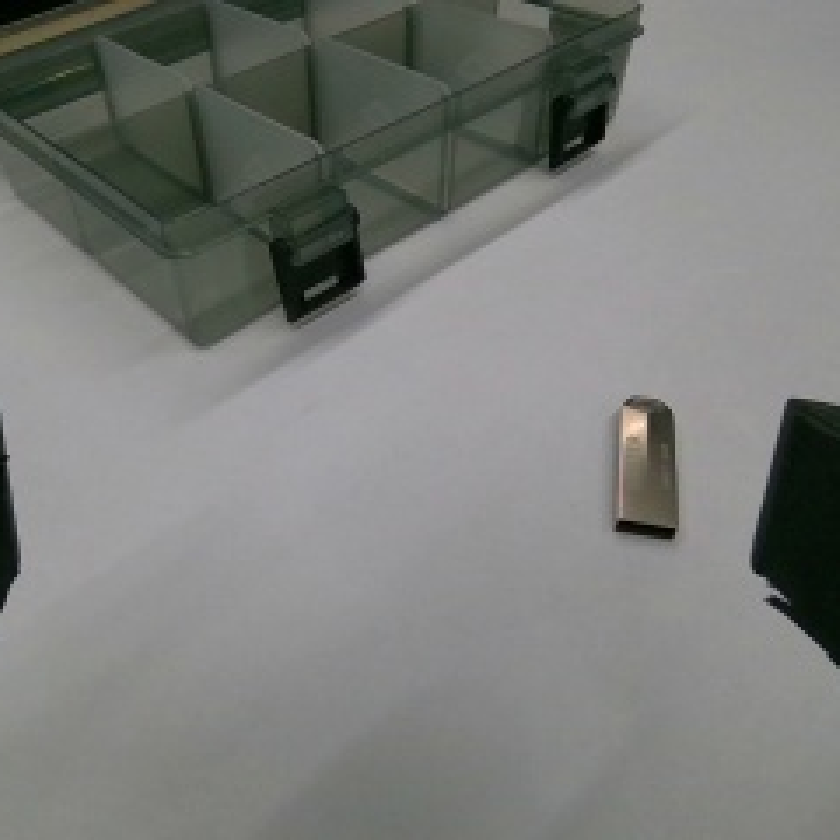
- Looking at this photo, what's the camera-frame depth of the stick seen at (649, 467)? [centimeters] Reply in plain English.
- The stick seen at (649, 467) sits 17.0 centimeters from the camera.
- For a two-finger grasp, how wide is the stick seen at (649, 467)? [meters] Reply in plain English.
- The estimated width of the stick seen at (649, 467) is 0.012 meters.
